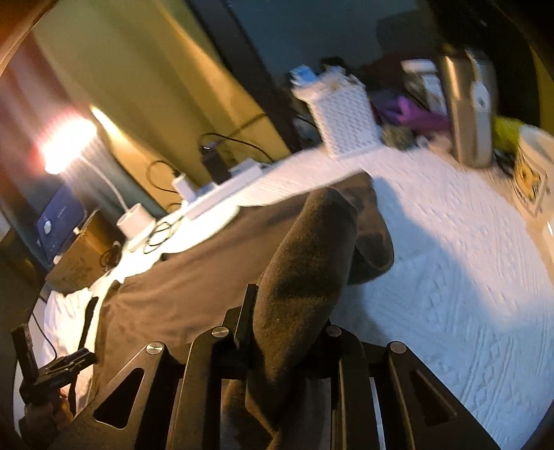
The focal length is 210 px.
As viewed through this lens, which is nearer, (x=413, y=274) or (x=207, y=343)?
(x=207, y=343)

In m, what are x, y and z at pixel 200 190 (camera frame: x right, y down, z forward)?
(-0.166, -0.098, 0.441)

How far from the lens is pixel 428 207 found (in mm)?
192

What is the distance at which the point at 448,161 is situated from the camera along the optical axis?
213 millimetres

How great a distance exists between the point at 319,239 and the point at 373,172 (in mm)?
240

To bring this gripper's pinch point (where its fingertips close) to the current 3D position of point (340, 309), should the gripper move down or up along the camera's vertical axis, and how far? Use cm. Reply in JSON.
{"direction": "down", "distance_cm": 2.9}

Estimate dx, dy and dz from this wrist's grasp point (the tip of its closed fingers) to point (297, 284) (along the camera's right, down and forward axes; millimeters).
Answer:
(8, -16, -44)

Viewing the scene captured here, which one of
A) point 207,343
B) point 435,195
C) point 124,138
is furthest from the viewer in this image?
point 124,138

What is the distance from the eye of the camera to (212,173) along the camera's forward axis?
39.8 cm

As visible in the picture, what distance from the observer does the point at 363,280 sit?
0.176 meters

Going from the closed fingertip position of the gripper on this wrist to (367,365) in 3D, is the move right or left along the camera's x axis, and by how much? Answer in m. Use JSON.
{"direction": "right", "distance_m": 0.031}

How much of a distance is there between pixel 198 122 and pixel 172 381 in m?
0.443

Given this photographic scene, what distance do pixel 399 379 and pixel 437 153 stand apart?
325mm

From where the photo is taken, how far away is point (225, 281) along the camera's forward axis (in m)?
0.252

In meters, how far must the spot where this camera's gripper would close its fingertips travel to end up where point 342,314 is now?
0.074

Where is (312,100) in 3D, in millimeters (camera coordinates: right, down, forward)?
(57, -208, 275)

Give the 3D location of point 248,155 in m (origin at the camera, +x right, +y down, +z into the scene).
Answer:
(-0.059, -0.174, 0.440)

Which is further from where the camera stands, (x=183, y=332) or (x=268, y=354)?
(x=183, y=332)

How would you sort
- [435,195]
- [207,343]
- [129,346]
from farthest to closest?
1. [129,346]
2. [435,195]
3. [207,343]

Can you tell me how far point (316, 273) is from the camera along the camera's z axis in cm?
8.6

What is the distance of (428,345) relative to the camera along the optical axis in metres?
0.112

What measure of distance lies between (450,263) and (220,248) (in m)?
0.287

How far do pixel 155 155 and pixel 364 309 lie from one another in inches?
17.84

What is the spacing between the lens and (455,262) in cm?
13.9

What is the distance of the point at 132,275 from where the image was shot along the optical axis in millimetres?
379

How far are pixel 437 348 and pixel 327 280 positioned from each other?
12.1 cm

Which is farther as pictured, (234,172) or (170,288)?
(234,172)
